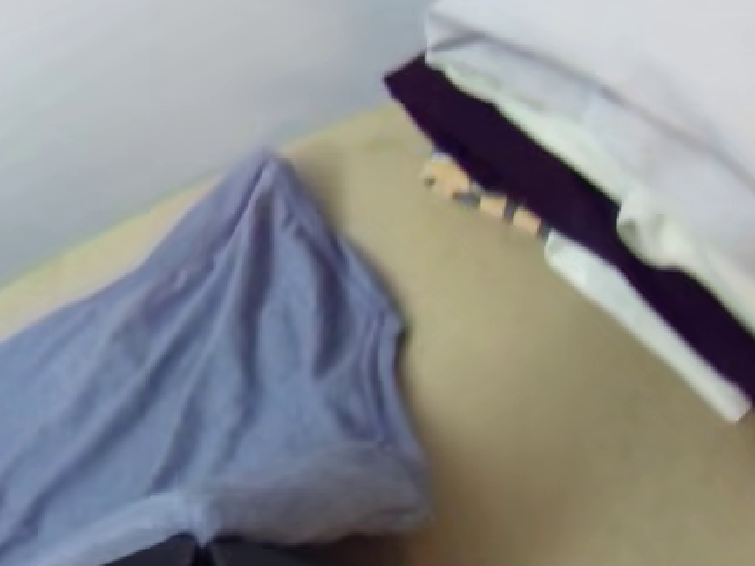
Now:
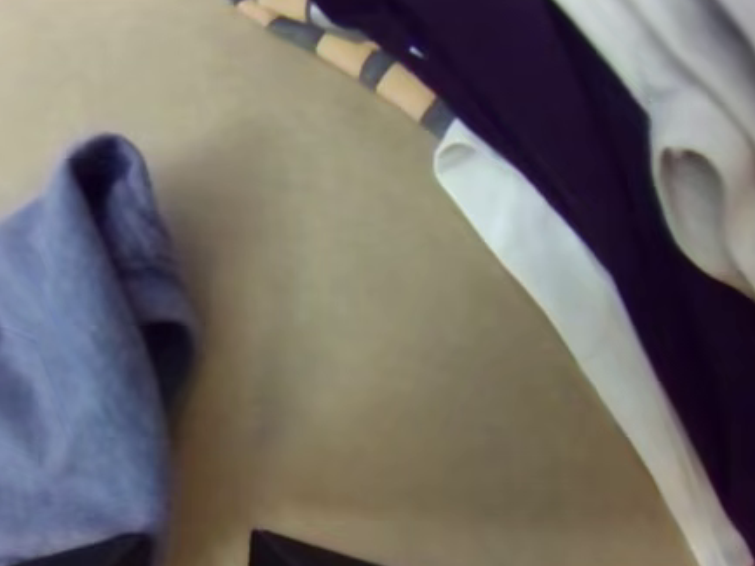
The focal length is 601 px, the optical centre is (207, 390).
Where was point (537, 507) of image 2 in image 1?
[624, 402]
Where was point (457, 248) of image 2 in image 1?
[563, 293]
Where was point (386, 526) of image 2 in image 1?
[553, 424]
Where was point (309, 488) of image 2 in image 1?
[515, 414]
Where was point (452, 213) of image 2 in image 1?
[558, 277]
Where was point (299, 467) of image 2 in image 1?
[509, 406]
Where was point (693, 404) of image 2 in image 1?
[677, 328]
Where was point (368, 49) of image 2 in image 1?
[504, 201]
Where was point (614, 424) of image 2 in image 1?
[655, 356]
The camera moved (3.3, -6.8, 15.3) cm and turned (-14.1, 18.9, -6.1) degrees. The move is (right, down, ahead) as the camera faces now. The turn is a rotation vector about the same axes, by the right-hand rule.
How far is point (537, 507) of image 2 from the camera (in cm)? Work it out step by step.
In image 1: (624, 402)
Lens distortion: too large to triangulate
Estimated depth: about 12.2 cm
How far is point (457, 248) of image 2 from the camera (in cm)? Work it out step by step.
In image 1: (563, 293)
Lens distortion: too large to triangulate
Estimated depth: about 14.0 cm
